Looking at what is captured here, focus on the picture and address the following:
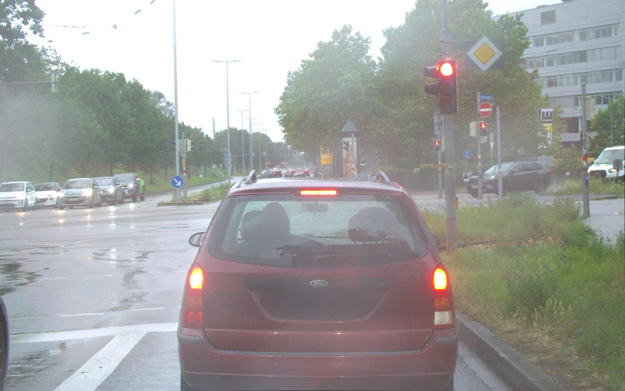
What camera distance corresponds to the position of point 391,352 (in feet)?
20.0

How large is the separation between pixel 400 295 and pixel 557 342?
3.18 metres

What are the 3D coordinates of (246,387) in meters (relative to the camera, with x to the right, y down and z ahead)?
(-0.34, 1.06, 6.06)

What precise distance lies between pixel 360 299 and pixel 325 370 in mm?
425

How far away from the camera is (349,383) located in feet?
19.7

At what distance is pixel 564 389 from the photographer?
7.27 m

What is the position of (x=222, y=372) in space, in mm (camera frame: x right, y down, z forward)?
(-476, 974, 6056)

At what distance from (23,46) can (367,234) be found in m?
65.3

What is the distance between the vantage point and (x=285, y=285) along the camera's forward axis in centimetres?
609

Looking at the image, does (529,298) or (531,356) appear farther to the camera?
(529,298)

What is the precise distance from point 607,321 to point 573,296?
39 cm

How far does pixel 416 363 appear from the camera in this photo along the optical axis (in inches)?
238

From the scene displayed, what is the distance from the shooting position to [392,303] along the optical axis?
6.06 metres

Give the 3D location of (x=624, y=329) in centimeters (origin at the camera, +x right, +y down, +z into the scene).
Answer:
(251, 109, 892)

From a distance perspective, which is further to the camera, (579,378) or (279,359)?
(579,378)

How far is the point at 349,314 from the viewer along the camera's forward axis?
19.9ft

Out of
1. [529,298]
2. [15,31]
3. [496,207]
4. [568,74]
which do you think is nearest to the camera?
[568,74]

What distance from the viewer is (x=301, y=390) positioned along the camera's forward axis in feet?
19.8

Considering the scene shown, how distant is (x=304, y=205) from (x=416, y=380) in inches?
44.4

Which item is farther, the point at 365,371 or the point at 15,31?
the point at 15,31

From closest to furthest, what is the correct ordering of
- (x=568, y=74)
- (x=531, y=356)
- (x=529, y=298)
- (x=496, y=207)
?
(x=568, y=74)
(x=531, y=356)
(x=529, y=298)
(x=496, y=207)

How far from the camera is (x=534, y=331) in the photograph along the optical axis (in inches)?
374

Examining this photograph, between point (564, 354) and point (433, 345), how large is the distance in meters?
2.64
